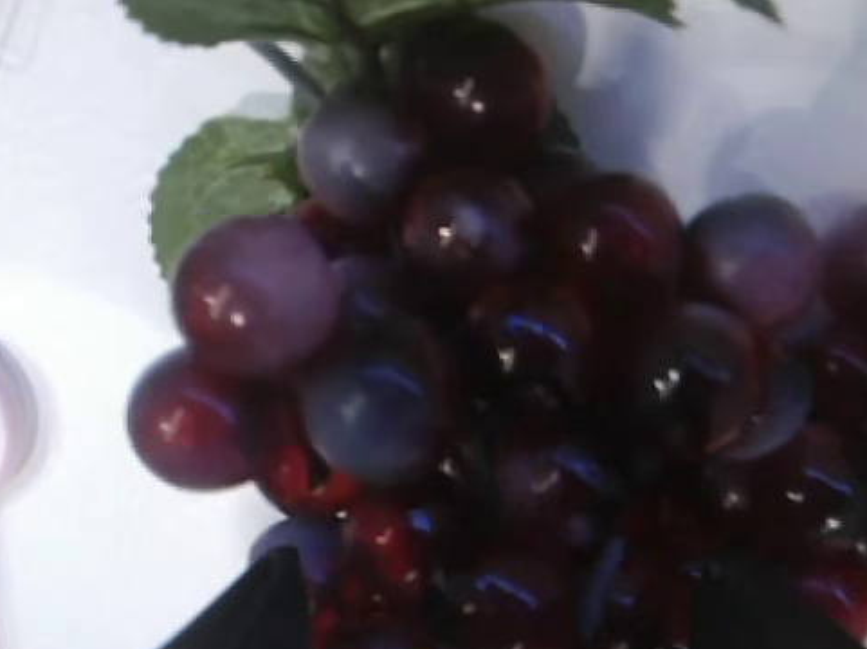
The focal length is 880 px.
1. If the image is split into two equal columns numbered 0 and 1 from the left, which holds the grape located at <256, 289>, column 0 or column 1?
column 0
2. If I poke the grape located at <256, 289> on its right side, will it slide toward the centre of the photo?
no
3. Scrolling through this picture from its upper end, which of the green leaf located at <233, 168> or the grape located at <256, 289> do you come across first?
the green leaf
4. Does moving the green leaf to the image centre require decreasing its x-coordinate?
no
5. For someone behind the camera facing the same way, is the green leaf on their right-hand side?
no
